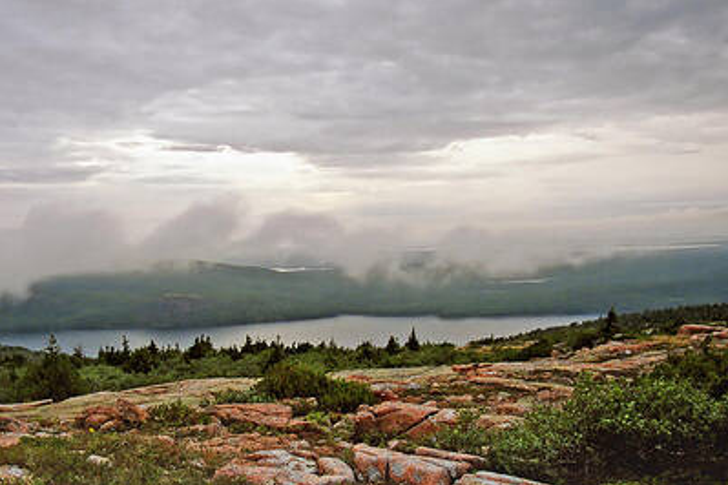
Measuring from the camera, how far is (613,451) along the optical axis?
8.64m

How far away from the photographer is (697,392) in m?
8.78

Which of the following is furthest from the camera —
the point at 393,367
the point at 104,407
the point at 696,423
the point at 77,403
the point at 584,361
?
the point at 393,367

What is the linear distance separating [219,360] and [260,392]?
38.4 feet

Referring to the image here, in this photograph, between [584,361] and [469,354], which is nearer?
[584,361]

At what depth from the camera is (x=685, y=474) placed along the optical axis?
766cm

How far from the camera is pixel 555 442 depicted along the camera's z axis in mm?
8852

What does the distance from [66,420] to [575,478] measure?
36.4ft

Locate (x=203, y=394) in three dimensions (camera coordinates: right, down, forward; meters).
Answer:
(-5.33, 5.08, 15.07)

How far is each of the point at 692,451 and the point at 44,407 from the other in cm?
1602

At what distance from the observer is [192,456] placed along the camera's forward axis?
8.25 meters

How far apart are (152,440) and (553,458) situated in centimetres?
738

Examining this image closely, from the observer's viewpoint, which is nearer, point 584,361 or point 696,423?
point 696,423

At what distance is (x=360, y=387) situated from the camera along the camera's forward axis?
1374 centimetres

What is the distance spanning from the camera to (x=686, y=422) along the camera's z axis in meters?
8.59

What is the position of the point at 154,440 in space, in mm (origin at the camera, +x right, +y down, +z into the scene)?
(-4180, 3966, 8915)

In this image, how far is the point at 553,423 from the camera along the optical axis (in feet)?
31.1

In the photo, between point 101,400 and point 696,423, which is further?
point 101,400

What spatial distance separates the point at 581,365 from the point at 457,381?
5.33 meters

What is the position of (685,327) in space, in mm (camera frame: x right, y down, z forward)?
(15269, 4280, 25705)

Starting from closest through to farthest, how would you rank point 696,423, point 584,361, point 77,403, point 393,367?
1. point 696,423
2. point 77,403
3. point 584,361
4. point 393,367

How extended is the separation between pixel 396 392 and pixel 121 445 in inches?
331

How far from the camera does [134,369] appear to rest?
77.3 feet
